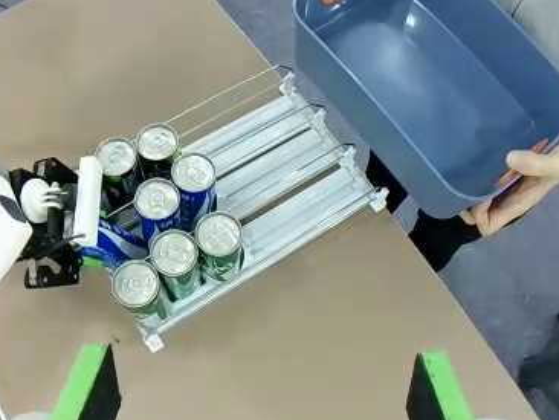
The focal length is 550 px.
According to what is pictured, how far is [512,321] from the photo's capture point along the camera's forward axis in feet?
5.458

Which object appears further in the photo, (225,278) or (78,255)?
(225,278)

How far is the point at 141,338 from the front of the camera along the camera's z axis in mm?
676

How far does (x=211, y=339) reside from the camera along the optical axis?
2.243ft

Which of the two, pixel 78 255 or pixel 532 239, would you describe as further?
pixel 532 239

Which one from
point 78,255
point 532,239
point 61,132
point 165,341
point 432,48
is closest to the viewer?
point 78,255

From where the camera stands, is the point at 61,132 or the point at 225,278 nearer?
the point at 225,278

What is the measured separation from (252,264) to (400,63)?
31.9 centimetres

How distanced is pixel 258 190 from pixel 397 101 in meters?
0.243

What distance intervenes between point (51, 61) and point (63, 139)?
15.6 cm

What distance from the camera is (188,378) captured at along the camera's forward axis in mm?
663

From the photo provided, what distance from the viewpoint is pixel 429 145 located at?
0.593 metres

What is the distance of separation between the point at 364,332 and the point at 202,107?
0.402 metres

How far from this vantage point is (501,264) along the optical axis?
1.731 metres

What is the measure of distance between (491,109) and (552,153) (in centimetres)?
13.2

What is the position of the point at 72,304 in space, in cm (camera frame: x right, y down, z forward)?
(-27.3, 12.6, 68.4)

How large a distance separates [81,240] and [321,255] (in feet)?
1.187

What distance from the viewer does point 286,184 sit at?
0.769 m

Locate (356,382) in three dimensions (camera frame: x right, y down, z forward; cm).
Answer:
(10.0, 22.1, 67.8)

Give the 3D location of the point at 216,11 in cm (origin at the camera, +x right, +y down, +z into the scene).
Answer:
(-10.6, -33.7, 88.7)

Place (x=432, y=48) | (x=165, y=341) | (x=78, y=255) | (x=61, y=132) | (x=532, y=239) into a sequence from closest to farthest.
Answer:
(x=78, y=255) → (x=432, y=48) → (x=165, y=341) → (x=61, y=132) → (x=532, y=239)

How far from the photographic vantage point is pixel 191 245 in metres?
0.584

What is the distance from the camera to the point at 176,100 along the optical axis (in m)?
0.813
